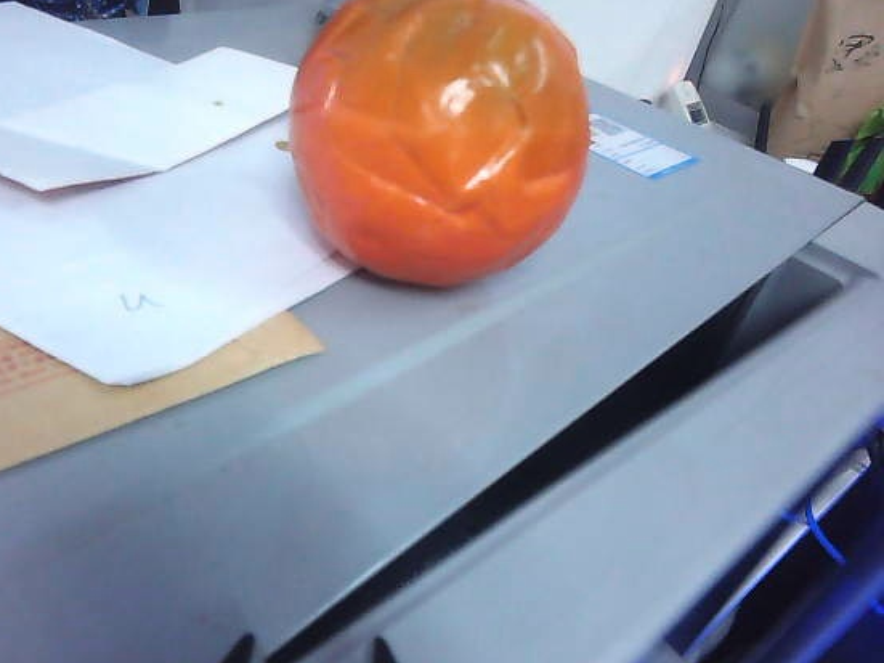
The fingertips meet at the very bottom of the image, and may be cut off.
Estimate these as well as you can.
**State the gripper-frame displacement from the fingertips to the glossy orange.**
Right: 2.0 cm, up: 4.8 cm and forward: 9.5 cm

